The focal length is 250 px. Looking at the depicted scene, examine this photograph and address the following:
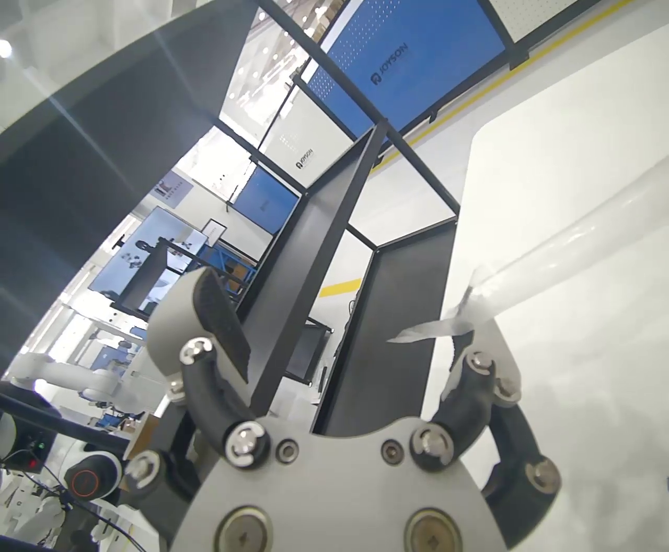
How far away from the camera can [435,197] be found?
1.505 m

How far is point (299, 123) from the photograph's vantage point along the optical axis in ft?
8.677

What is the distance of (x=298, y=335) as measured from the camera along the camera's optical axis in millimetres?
341

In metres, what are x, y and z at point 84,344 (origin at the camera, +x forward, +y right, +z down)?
(3.392, -3.719, 1.000)

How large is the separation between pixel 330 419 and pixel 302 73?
273.2cm

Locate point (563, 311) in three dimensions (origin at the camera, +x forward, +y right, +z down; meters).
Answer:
(0.193, 0.179, 0.030)

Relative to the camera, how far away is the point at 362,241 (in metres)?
0.945

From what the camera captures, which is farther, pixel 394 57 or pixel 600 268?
pixel 394 57

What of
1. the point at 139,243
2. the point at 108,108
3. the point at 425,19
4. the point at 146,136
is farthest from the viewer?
the point at 139,243

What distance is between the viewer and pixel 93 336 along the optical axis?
3.446 meters

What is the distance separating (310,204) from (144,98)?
439 mm

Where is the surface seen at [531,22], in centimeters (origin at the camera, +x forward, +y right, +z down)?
(138.1, 121.6, -161.4)

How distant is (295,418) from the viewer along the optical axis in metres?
1.499

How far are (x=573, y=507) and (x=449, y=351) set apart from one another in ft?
0.469

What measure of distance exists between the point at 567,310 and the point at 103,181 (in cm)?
62.1

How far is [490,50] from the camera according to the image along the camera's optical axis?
1593 millimetres

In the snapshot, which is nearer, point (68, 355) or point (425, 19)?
point (425, 19)

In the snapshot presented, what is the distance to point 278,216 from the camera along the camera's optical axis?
4057mm

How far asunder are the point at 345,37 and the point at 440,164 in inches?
50.62

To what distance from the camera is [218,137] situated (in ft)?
11.948

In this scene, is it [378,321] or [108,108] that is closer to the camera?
[108,108]

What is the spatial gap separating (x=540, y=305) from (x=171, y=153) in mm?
734

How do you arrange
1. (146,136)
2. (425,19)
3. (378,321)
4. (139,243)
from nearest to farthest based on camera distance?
(146,136)
(378,321)
(425,19)
(139,243)
